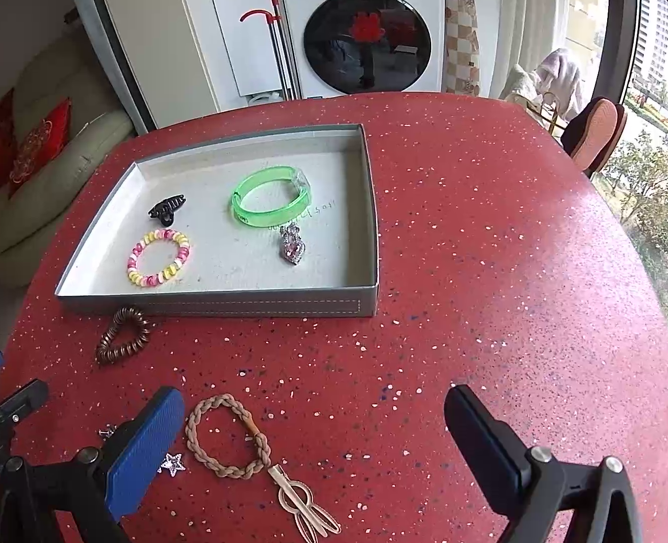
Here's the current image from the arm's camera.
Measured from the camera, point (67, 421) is 166 mm away.
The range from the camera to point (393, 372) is 186 mm.
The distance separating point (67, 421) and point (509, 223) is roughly 438 mm.
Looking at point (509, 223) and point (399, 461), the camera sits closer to point (399, 461).
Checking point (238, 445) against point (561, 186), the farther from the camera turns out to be point (561, 186).
